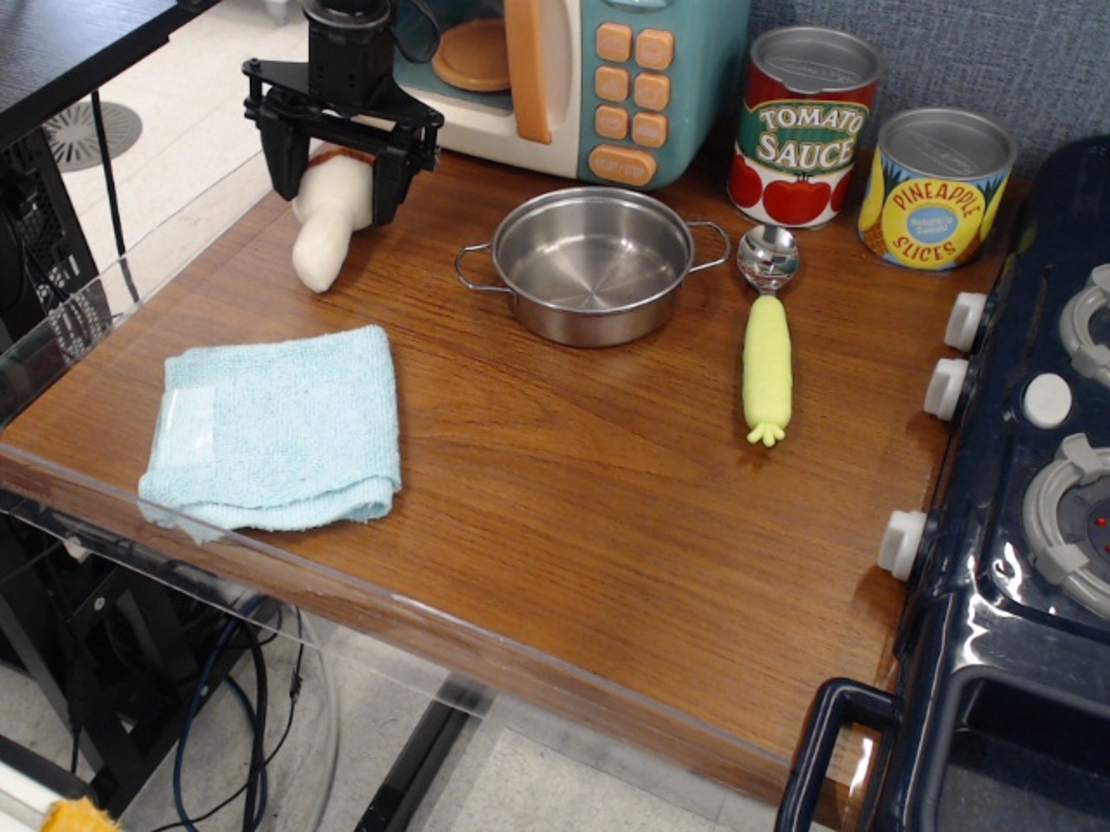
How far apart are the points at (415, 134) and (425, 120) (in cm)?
1.4
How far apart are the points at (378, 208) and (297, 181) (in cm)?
5.3
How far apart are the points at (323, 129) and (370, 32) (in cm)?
6.8
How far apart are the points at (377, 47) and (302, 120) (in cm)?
5.7
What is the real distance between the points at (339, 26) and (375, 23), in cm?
1.7
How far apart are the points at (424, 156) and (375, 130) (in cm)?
2.9
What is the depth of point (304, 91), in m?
0.510
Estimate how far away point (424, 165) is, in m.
0.529
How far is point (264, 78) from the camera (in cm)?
51.2
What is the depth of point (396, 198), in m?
0.538
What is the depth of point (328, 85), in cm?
50.2
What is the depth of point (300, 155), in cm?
55.6
